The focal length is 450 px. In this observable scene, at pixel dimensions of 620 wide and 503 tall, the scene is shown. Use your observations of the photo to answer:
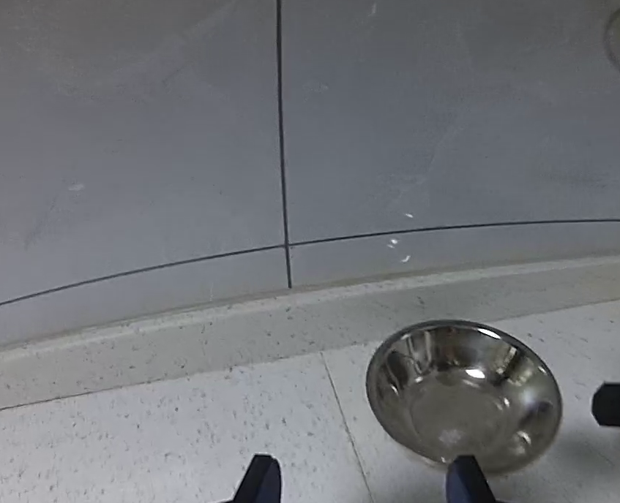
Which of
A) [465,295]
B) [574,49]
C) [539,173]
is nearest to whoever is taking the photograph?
[574,49]

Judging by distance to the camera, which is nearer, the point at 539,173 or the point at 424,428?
the point at 424,428

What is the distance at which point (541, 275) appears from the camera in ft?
1.080

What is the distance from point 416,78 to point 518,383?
0.673ft

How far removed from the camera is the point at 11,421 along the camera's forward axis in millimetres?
276

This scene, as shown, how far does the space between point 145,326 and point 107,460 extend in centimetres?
9.3

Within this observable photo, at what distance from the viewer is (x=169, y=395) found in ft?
0.965

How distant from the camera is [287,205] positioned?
0.893 feet

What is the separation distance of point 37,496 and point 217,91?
27.2 centimetres

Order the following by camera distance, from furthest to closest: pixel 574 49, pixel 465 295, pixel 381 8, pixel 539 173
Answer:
pixel 465 295 → pixel 539 173 → pixel 574 49 → pixel 381 8

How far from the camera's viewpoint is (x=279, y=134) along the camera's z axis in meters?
0.249

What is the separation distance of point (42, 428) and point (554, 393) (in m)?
0.362

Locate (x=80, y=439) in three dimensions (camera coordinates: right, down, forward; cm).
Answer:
(-16.5, 12.0, 26.4)

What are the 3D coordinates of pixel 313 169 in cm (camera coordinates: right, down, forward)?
(0.1, -4.9, 26.4)

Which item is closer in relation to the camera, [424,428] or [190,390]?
[424,428]

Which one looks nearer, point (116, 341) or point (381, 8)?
point (381, 8)

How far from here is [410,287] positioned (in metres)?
0.312

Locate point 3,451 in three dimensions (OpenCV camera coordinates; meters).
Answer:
(-0.236, 0.130, 0.253)

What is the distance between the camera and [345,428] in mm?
264

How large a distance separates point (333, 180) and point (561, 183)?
0.175m

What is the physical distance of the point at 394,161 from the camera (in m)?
0.271

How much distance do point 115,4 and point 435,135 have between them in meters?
0.201

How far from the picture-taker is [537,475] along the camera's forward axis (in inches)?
8.68
